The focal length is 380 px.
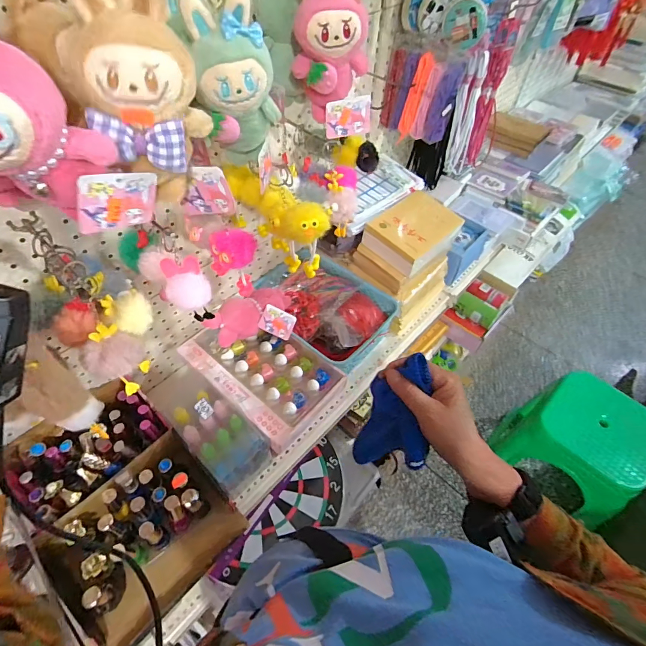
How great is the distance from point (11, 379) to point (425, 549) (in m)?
0.328

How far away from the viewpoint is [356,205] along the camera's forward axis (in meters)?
0.731

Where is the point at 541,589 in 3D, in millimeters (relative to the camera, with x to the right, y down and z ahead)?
(157, 191, 280)

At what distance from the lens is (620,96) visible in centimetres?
159.5

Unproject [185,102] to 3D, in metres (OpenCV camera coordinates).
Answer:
(-0.105, -0.169, 0.282)

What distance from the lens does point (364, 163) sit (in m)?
0.628

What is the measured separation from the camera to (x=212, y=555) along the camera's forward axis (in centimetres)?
58.2

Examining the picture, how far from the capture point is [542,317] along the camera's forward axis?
5.984ft

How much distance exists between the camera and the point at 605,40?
4.322ft

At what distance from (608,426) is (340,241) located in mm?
925

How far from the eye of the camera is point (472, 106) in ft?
2.635

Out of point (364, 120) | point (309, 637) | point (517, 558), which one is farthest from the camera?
point (364, 120)

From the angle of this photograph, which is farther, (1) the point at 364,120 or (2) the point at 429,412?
(1) the point at 364,120

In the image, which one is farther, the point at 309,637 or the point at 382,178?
the point at 382,178

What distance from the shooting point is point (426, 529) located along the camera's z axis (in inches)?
51.94

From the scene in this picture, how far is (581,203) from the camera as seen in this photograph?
4.780ft

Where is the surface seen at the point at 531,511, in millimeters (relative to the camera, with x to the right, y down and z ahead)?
(208, 187, 385)

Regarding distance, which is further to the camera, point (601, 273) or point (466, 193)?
point (601, 273)

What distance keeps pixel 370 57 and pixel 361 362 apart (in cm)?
56.5

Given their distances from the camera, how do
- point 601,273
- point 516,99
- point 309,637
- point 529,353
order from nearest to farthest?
point 309,637
point 516,99
point 529,353
point 601,273

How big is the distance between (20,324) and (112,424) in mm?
476

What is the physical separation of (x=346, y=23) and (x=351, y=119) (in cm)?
11.9

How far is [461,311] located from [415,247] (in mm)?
430
